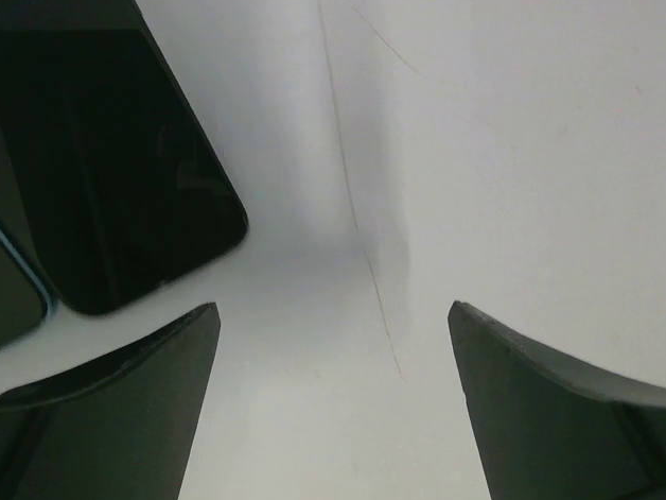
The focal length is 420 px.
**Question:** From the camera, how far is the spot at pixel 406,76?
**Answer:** Looks like 172 mm.

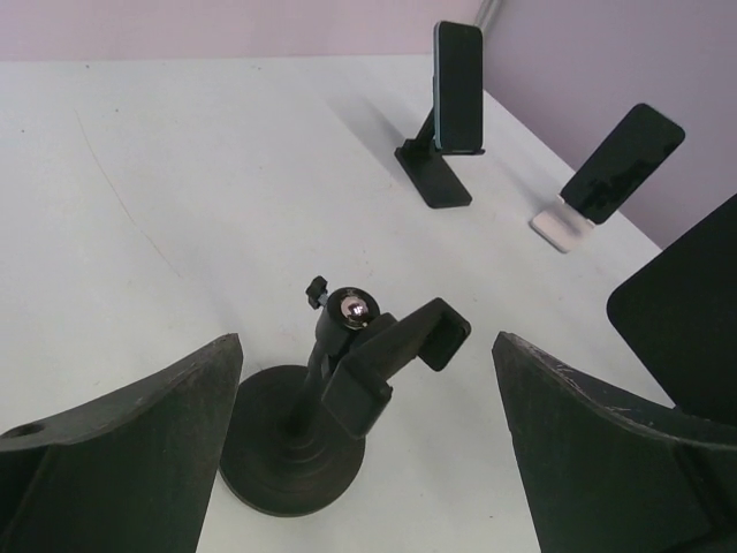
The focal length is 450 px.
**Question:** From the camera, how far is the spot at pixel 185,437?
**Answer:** Looks like 105 mm.

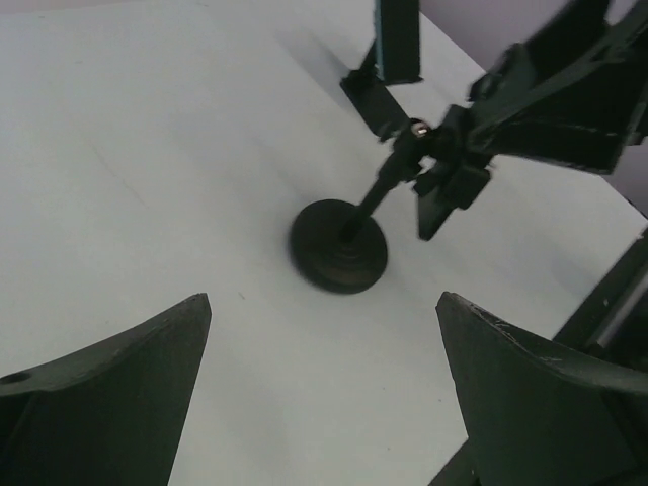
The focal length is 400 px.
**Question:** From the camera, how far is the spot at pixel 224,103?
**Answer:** Looks like 504 mm.

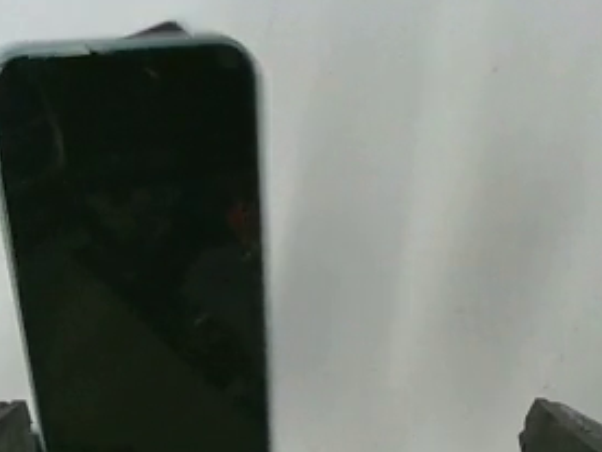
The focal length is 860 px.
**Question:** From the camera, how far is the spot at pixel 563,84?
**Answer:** Looks like 443 mm.

